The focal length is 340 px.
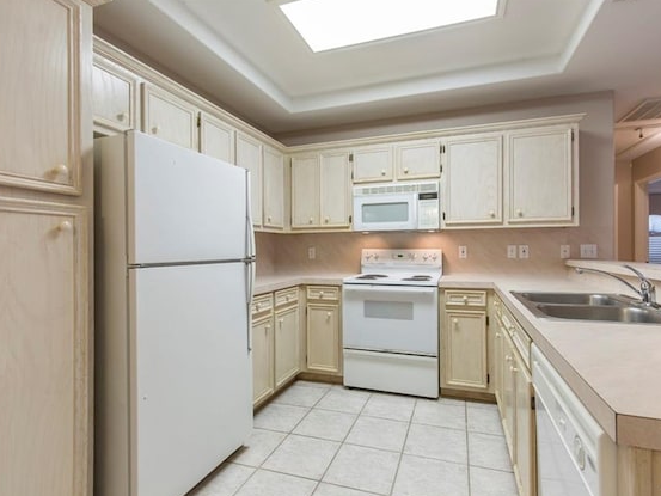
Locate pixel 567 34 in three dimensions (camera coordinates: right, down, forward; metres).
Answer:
(1.59, -1.43, 2.18)

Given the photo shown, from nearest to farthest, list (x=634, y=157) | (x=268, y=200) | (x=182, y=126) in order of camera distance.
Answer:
1. (x=182, y=126)
2. (x=268, y=200)
3. (x=634, y=157)

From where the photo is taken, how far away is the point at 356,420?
7.63ft

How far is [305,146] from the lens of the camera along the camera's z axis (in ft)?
10.9

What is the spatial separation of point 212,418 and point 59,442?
0.64 m

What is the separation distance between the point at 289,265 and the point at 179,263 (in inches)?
86.4

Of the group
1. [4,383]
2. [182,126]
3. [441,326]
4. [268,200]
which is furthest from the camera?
[268,200]

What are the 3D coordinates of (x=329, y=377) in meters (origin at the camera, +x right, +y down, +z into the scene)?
(0.00, 1.13, 2.98)

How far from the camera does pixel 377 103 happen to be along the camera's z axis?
9.93 ft

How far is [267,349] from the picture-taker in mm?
2529

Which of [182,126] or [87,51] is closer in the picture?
[87,51]

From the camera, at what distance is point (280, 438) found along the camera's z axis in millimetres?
2135

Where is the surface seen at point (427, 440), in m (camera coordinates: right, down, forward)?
(0.60, 1.18, 2.04)

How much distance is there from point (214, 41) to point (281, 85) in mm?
768

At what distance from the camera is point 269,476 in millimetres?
1781

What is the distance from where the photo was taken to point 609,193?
268cm

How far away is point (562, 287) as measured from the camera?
7.25 feet

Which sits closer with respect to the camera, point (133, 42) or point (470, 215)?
point (133, 42)

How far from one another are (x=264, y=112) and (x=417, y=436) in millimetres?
3006

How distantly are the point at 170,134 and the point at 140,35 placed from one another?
673mm

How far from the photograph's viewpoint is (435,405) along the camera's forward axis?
2495mm

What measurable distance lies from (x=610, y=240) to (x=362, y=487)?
2689 millimetres

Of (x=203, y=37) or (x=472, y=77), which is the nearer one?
(x=203, y=37)
